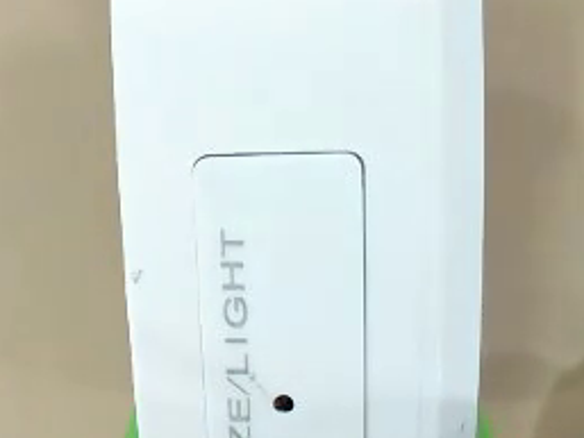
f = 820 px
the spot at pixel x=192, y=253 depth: 0.103 meters
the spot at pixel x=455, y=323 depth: 0.103 meters
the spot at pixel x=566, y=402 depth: 0.221 meters
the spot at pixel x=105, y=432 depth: 0.223 meters
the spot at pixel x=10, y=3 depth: 0.199 meters
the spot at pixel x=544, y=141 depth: 0.206 meters
